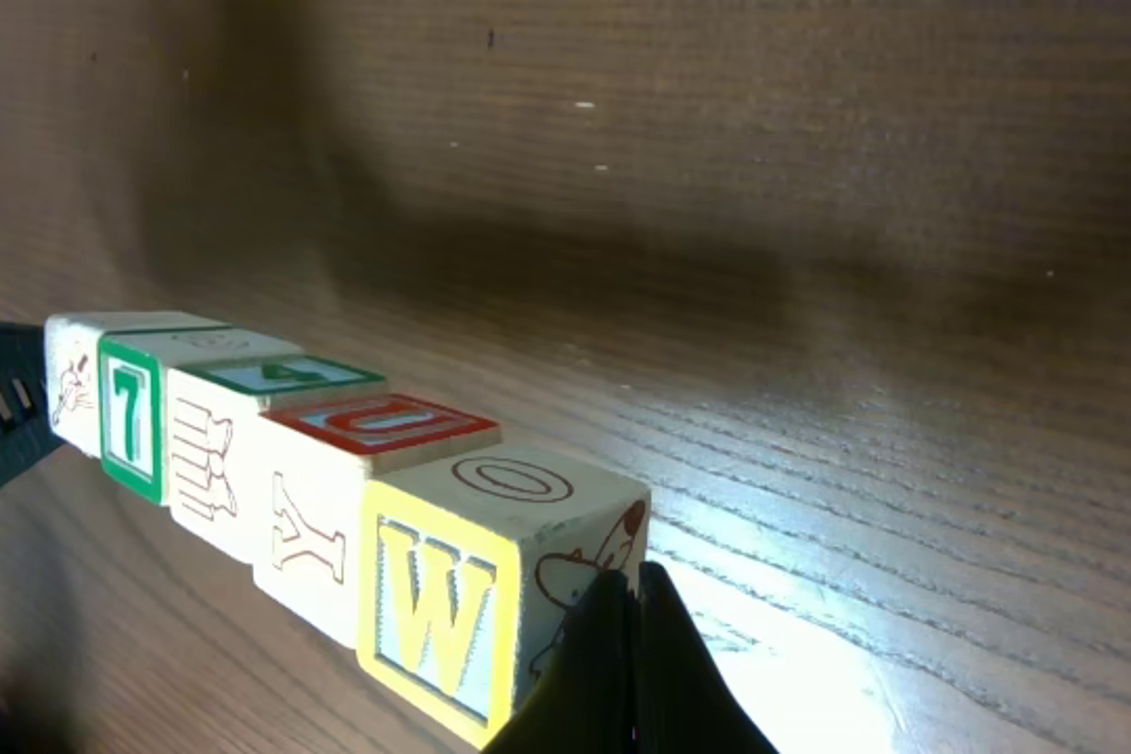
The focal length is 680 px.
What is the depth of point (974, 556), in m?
0.146
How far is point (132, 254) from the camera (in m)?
0.273
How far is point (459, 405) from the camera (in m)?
0.205
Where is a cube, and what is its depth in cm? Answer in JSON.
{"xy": [499, 524], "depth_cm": 8.8}
